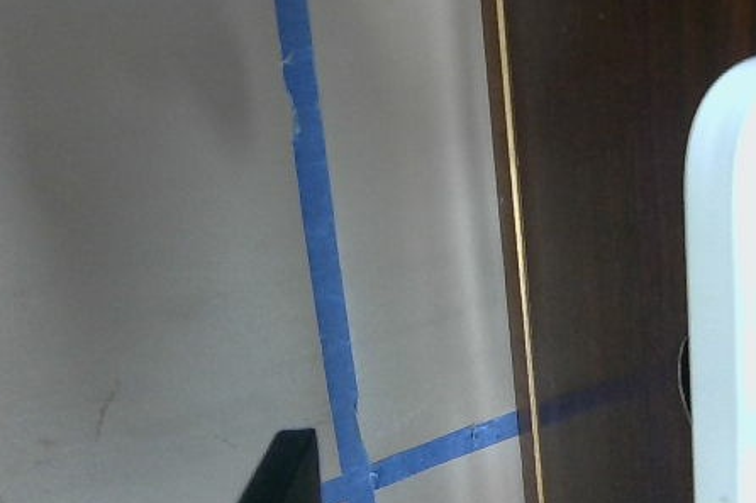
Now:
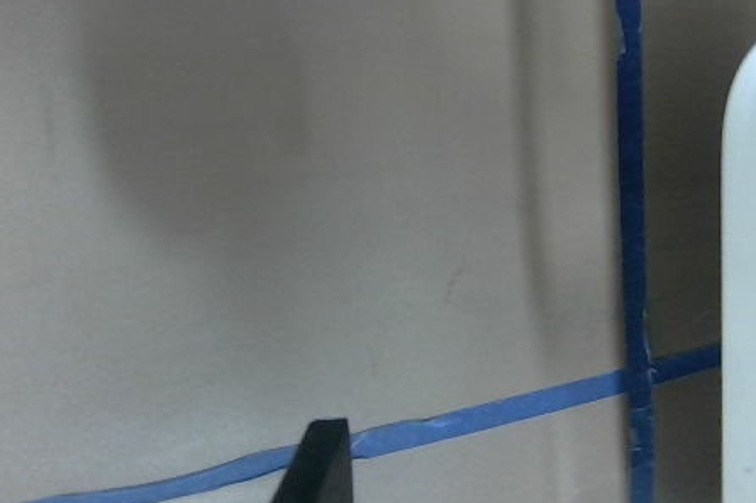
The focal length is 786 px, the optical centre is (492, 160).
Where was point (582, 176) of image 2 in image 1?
[262, 273]
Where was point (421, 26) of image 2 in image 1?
[30, 120]
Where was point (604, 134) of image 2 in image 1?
[284, 224]
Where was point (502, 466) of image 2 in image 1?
out of view
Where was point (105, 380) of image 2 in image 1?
out of view
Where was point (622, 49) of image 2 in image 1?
[298, 129]
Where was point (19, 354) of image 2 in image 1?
out of view
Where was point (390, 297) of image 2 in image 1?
[22, 435]
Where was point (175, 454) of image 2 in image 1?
out of view
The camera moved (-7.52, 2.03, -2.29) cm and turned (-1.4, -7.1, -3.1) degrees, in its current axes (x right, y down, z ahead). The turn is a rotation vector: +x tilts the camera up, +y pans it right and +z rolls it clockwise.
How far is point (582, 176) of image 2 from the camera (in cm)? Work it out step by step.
Same point in image 1: (262, 273)
Lens distortion: small
Corrected for the turn = (262, 273) rotated by (1.4, 7.1, 3.1) degrees = (360, 241)
Disparity in x = 360 - 582 = -222 px
Pixels from centre = 360 - 492 = -132 px
Depth = (focal length × move right - pixels from centre × move ahead) / disparity = (786 × (-7.52) - (-132) × (-2.29)) / (-222) = (-5910.72 - 302.28) / (-222) = -6213 / (-222) = 28.0 cm
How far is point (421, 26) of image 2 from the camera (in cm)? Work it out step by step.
Same point in image 1: (30, 120)
Lens distortion: small
Corrected for the turn = (30, 120) rotated by (1.4, 7.1, 3.1) degrees = (155, 83)
Disparity in x = 155 - 421 = -266 px
Pixels from centre = 155 - 492 = -337 px
Depth = (focal length × move right - pixels from centre × move ahead) / disparity = (786 × (-7.52) - (-337) × (-2.29)) / (-266) = (-5910.72 - 771.73) / (-266) = -6682.45 / (-266) = 25.1 cm
